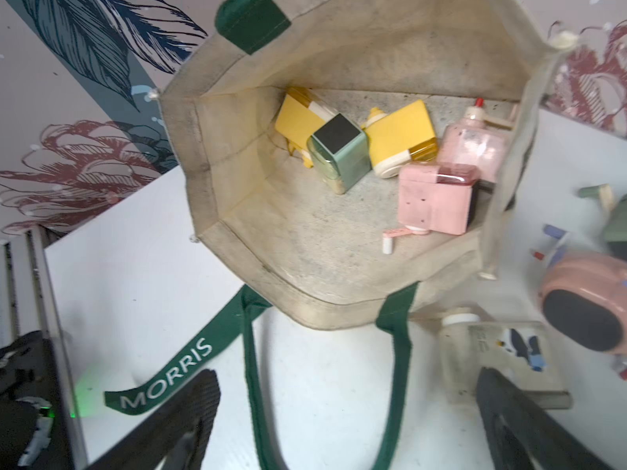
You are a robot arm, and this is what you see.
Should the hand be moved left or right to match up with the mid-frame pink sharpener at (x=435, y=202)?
Right.
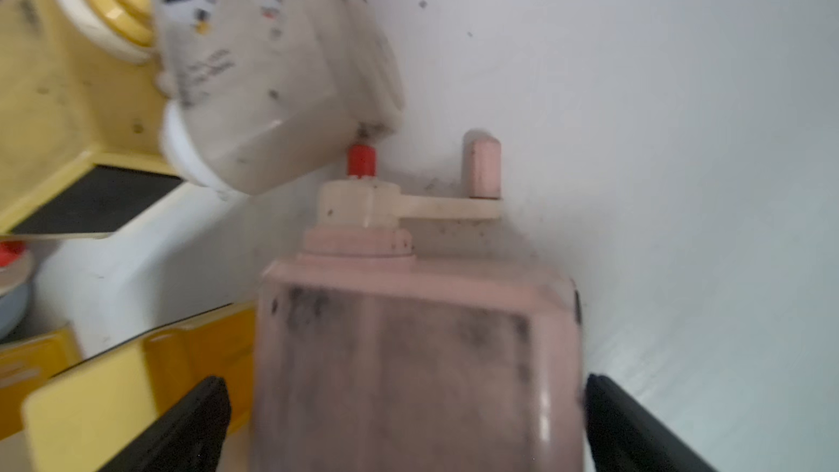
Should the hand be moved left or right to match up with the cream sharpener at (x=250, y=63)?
Left.
